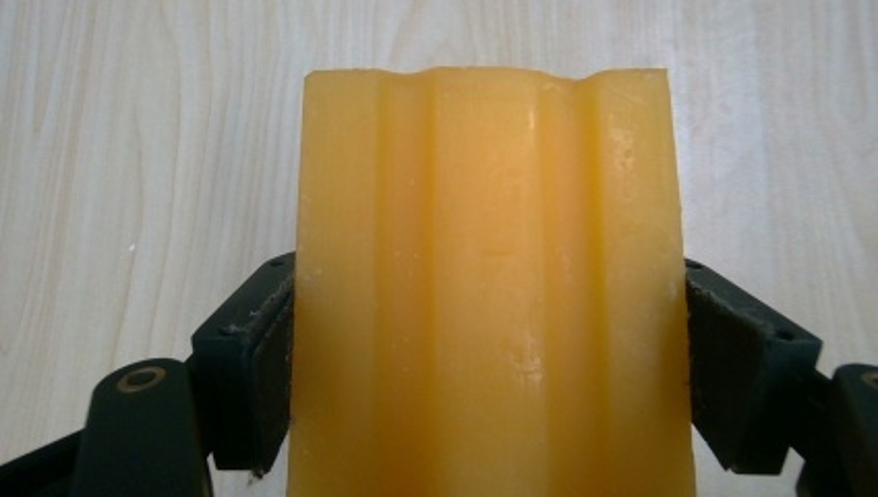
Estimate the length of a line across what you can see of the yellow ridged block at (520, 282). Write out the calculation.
Real size ≈ 6.6 cm
Opposite edges: (297, 282), (684, 282)
Apparent size = 684 - 297 = 387 px
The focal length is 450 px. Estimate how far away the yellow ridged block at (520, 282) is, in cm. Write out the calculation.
Distance = focal length * real size / apparent size = 450 * 6.6 / 387 = 7.7 cm
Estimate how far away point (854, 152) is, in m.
0.174
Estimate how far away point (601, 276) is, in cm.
7.6
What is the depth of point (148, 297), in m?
0.190
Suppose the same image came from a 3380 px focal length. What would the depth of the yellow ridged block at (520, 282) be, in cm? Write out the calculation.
Distance = focal length * real size / apparent size = 3380 * 6.6 / 387 = 57.6 cm
